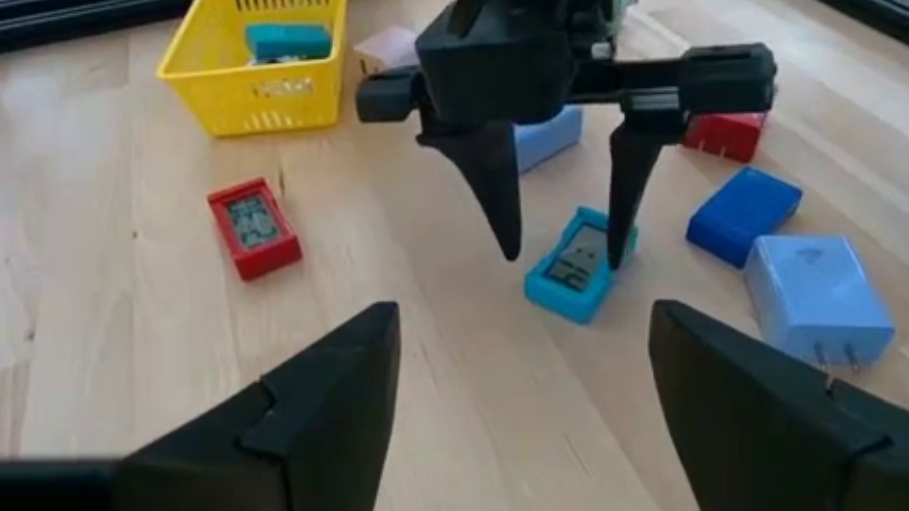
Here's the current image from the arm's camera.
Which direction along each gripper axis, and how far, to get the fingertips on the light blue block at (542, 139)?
The gripper should go 31 millimetres to the right, 31 millimetres down and 281 millimetres forward.
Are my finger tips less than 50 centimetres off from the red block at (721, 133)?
yes
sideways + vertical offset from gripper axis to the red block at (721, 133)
To center the red block at (721, 133) on the tool axis, the gripper moves 141 millimetres to the right and 27 millimetres down.
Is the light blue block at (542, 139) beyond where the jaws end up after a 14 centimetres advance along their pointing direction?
yes
